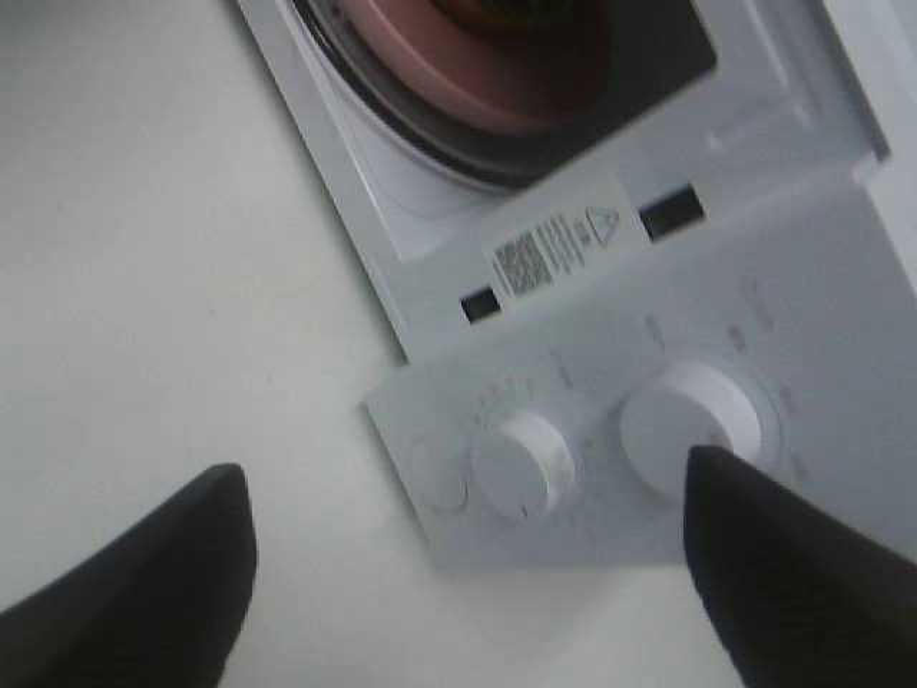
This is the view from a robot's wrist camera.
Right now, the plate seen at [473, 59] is 304 millimetres from the gripper tips.
